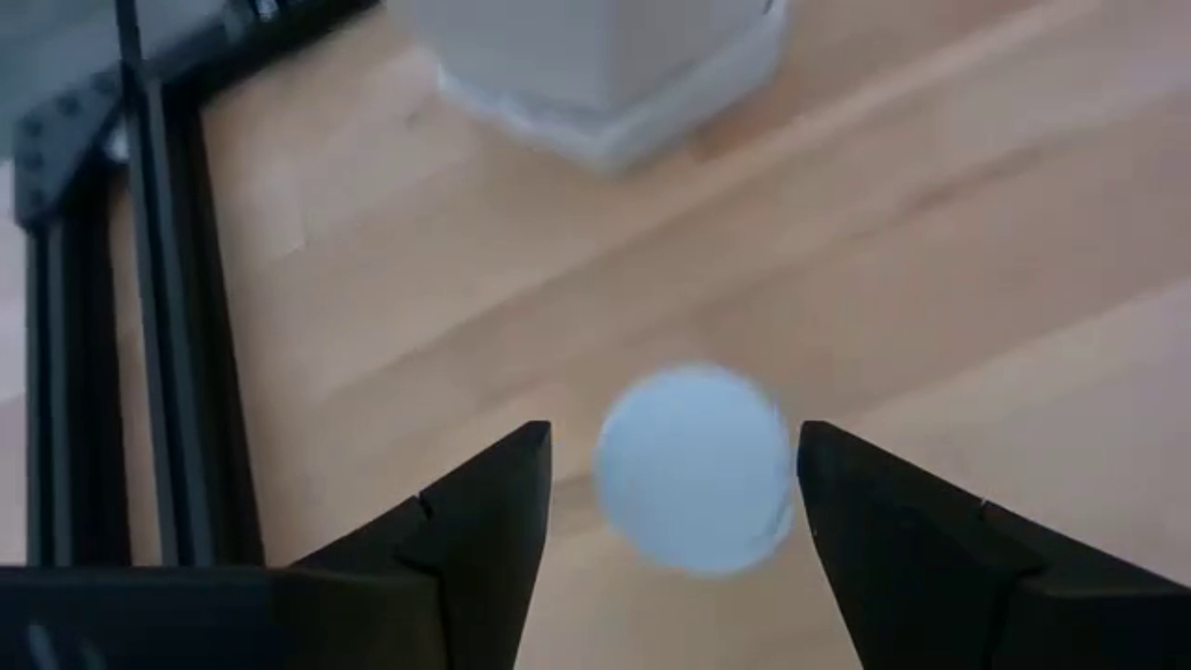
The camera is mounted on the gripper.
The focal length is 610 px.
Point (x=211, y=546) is 0.6 inches above the table.
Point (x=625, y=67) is 1.2 inches above the table.
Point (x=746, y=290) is 0.0 inches above the table.
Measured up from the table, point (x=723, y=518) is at 2.6 inches.
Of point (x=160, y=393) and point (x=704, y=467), point (x=160, y=393) is lower.
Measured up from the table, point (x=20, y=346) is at 0.7 inches.
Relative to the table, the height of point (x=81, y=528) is 0.6 inches.
